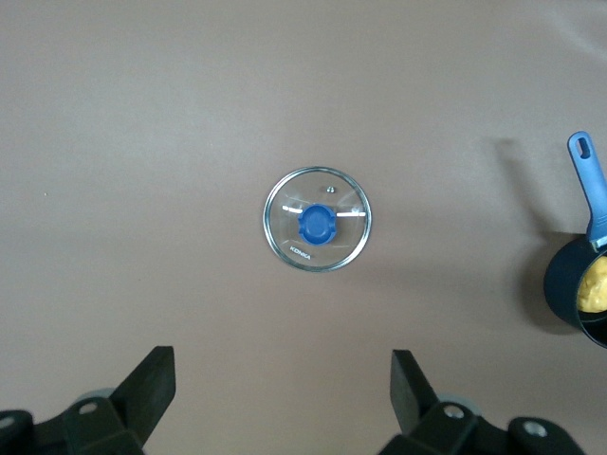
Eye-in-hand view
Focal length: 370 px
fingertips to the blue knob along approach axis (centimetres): 38
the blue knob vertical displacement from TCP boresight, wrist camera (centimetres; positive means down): -5
